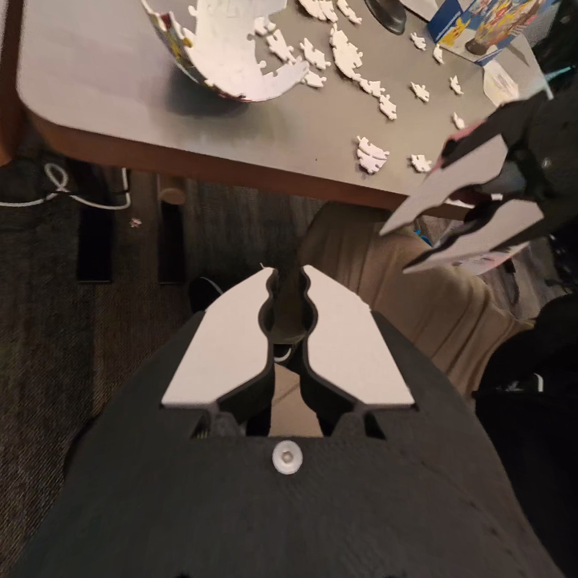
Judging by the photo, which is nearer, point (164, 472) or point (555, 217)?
point (164, 472)

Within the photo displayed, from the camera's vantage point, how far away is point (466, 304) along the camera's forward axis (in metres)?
0.326

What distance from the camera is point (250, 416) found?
0.075m

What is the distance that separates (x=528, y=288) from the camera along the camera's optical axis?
1949 millimetres

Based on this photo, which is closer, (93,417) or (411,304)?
(411,304)

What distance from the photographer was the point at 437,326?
33.1cm

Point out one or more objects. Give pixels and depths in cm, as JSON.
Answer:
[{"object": "half-built puzzle ball", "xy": [225, 53], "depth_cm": 21.5}]

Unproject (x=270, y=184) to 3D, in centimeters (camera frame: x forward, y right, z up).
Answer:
(23.6, -1.8, 10.2)

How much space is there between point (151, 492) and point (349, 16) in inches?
20.56

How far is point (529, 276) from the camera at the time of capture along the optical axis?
200.4 cm

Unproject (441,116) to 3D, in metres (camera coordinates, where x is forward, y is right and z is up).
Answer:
(0.387, 0.243, 0.275)

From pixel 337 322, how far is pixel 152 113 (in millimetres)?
207

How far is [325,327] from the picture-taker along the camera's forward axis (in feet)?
0.284

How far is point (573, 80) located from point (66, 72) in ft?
1.103

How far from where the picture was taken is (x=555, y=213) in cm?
17.9

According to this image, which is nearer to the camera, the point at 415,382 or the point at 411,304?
the point at 415,382

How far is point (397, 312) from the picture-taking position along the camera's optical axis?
0.338 metres

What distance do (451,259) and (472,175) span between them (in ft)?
0.212
